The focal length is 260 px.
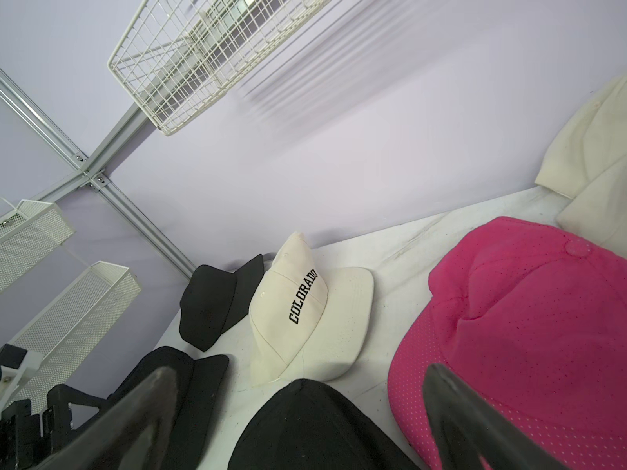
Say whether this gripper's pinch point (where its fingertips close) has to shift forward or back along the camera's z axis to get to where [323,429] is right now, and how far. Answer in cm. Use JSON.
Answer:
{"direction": "forward", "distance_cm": 13.0}

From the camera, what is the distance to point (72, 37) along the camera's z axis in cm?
42.4

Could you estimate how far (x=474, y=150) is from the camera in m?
0.39

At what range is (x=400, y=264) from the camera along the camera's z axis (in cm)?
40.6

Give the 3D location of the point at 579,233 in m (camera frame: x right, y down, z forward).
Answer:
(0.281, -0.002, 0.300)

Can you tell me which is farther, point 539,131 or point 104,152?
point 104,152

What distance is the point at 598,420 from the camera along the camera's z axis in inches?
7.19

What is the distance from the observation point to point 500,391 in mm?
214

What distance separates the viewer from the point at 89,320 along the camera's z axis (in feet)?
1.52

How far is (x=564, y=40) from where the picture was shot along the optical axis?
0.985ft

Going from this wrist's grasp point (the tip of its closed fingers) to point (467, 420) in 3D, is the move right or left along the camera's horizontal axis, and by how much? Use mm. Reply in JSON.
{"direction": "right", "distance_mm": 47}

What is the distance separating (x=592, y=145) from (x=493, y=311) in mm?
229

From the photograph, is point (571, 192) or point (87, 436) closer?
point (87, 436)

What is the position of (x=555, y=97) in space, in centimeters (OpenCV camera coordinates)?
(29.0, -15.4, 33.4)

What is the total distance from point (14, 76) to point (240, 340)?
70.8 centimetres

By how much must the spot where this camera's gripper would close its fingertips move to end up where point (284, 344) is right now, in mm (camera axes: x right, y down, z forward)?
(-37, 97, 282)

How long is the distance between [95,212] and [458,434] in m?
0.82

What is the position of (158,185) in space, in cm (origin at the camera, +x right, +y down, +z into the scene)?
(-38.1, -11.3, 61.9)

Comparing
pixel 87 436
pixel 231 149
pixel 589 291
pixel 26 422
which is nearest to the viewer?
pixel 87 436

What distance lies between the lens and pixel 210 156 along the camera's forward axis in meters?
0.52

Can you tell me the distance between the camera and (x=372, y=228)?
52.6 centimetres

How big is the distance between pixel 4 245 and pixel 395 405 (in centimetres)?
61.4

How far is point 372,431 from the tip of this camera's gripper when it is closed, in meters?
0.18

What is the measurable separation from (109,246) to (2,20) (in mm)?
448

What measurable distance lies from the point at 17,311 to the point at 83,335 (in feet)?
0.55

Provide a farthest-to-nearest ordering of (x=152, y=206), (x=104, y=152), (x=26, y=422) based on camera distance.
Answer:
1. (x=152, y=206)
2. (x=104, y=152)
3. (x=26, y=422)

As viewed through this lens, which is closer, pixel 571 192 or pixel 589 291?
pixel 589 291
